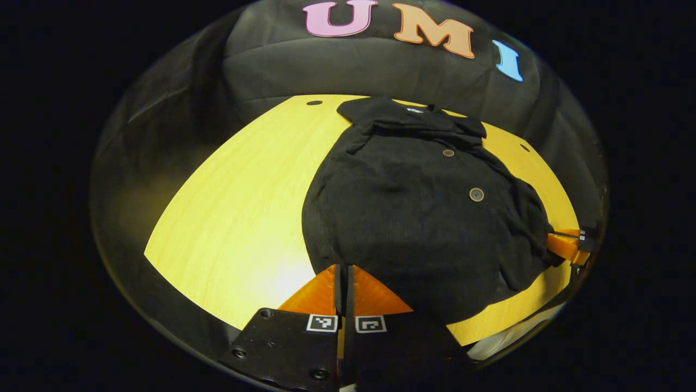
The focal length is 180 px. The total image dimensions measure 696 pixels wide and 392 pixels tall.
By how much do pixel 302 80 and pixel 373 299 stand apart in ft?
2.618

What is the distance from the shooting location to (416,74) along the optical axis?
47.1 cm

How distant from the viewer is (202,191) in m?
0.213

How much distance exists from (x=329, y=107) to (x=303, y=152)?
0.263 metres

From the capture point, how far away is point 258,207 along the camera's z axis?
7.55 inches

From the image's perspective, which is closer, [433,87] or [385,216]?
[385,216]

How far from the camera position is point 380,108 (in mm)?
307

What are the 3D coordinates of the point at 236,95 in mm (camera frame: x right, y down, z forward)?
(-557, -579, 574)

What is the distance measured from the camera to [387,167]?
22.1 centimetres

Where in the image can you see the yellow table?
(234, 207)

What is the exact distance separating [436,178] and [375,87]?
1.935 feet

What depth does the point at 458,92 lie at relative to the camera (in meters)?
0.485

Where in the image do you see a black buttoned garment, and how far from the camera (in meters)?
(414, 207), 0.179 meters

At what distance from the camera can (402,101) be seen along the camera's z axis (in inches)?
20.66

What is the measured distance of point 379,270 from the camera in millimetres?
135

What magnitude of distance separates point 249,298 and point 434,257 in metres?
0.179

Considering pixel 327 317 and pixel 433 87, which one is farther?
pixel 433 87

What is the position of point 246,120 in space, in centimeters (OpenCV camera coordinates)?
(-53.3, -46.2, 70.0)

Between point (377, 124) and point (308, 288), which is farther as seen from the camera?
point (377, 124)
